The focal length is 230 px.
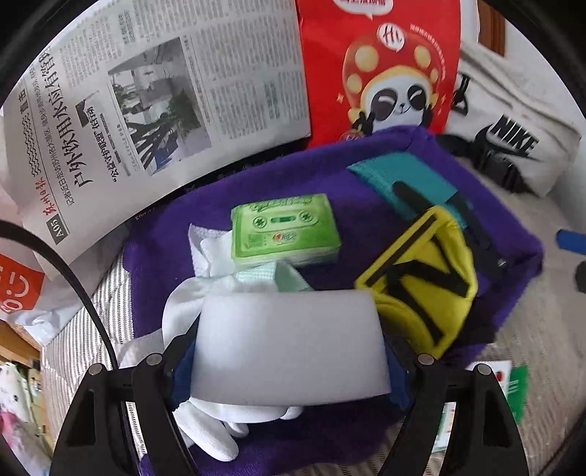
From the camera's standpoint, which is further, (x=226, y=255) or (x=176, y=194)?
(x=176, y=194)

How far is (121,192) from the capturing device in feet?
0.45

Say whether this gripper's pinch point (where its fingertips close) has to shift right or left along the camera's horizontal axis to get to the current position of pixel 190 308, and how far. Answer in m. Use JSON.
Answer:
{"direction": "left", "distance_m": 0.051}

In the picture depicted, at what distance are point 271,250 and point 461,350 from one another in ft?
0.44

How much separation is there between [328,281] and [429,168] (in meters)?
0.17

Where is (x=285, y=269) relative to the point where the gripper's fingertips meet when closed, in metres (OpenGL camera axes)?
(-0.002, 0.025, -0.007)

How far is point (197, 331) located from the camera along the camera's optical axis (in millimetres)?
90

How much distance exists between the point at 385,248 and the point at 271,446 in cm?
15.8

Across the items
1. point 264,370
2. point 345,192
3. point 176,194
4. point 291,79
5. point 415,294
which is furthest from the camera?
point 345,192

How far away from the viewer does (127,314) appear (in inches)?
6.36

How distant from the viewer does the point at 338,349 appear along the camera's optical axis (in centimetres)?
8.5

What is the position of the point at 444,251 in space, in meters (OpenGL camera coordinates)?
(0.108, 0.002, -0.128)

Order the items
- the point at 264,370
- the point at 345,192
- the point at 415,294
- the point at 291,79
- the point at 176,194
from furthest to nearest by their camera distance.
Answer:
the point at 345,192, the point at 176,194, the point at 291,79, the point at 415,294, the point at 264,370

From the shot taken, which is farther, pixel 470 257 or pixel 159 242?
pixel 159 242

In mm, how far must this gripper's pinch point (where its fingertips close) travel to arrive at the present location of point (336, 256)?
52

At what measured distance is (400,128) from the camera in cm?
20.6

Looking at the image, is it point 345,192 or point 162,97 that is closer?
point 162,97

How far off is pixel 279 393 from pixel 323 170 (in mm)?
189

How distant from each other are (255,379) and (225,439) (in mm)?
43

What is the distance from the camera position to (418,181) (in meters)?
0.18

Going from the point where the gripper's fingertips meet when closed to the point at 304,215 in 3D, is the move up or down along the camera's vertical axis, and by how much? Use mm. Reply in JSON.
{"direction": "up", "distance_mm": 61}

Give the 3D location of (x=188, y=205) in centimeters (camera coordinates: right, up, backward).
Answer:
(-8.7, 4.2, -17.7)

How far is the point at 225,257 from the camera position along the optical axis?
157 mm

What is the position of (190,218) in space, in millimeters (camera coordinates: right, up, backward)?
(-85, 31, -180)

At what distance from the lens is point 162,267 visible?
0.16m

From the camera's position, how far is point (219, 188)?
181mm

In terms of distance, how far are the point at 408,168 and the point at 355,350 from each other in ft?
0.62
